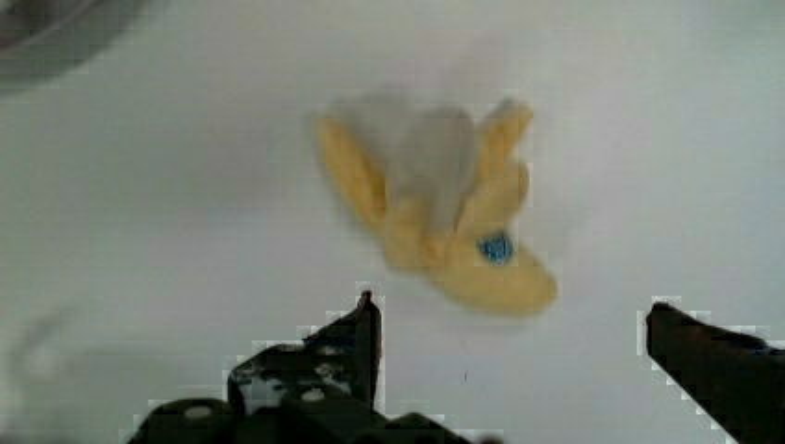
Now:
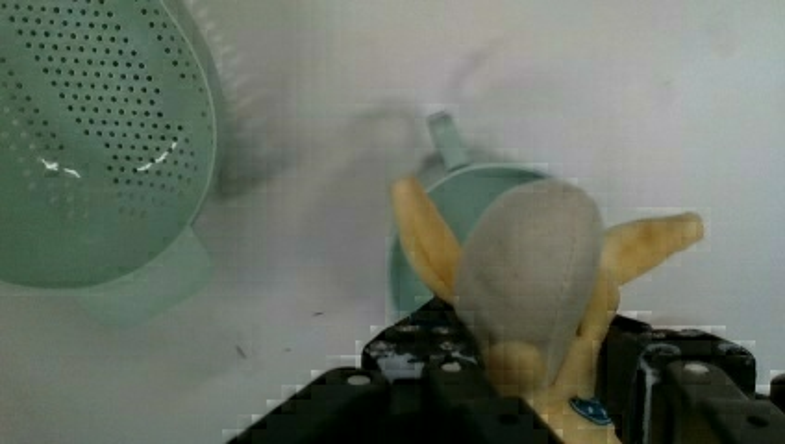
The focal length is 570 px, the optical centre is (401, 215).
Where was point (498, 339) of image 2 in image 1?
moved
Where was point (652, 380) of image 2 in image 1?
on the gripper
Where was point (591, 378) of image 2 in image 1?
moved
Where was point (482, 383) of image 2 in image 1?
on the gripper
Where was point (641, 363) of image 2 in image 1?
on the gripper
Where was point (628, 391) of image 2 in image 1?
on the gripper
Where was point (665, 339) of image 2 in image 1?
on the gripper
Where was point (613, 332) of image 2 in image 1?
on the gripper
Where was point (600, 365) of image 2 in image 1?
on the gripper
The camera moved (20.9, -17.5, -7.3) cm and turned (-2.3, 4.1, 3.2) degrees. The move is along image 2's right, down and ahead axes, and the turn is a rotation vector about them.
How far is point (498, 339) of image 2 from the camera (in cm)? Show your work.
Match in image 1: it moved, so can't triangulate
Depth: about 13.9 cm
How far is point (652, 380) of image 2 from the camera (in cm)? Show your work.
Match in image 1: it moves with the camera, so can't triangulate
Depth: about 12.1 cm
